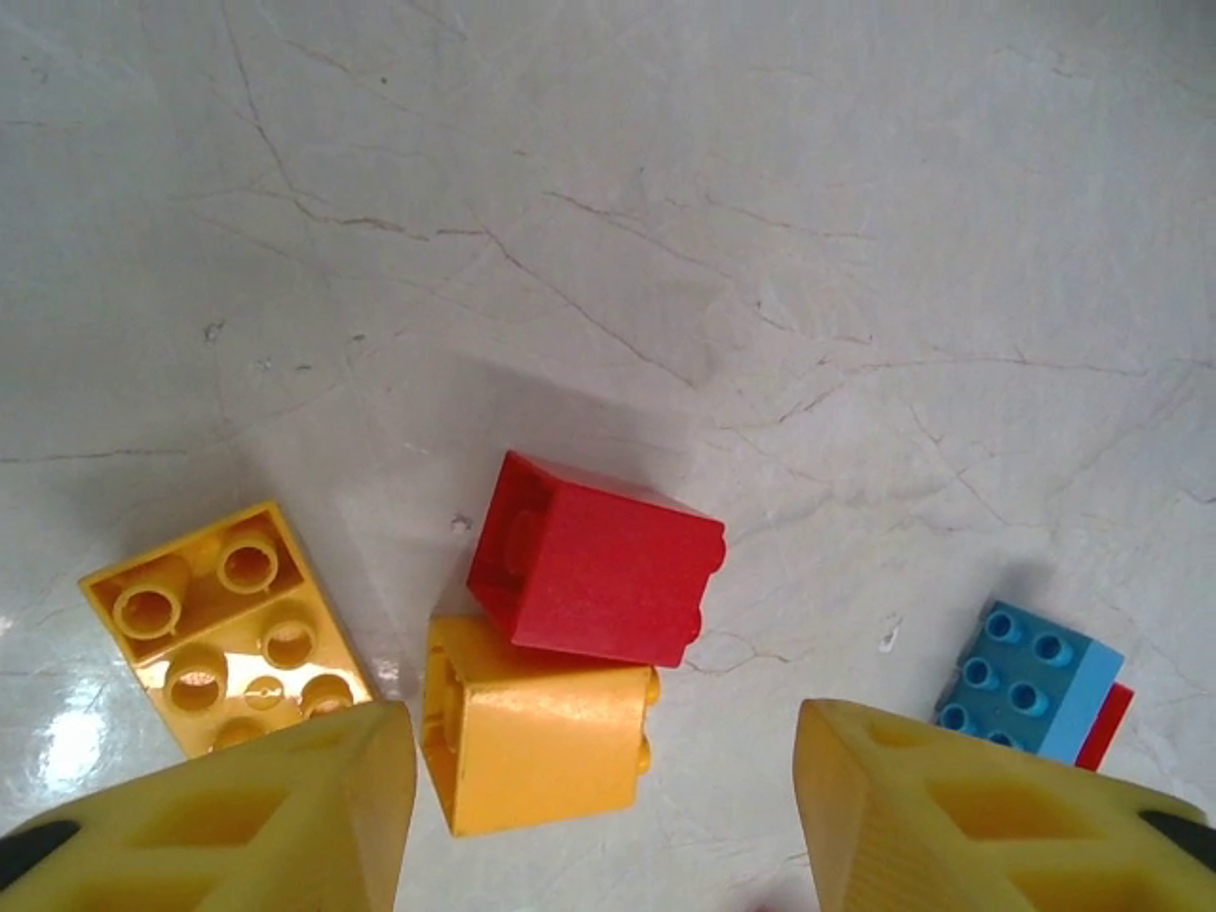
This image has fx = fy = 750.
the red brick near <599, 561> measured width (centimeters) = 3.2
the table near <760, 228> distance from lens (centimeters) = 17.7
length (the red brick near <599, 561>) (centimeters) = 4.8
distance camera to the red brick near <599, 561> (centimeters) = 14.0
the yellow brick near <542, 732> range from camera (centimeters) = 14.1
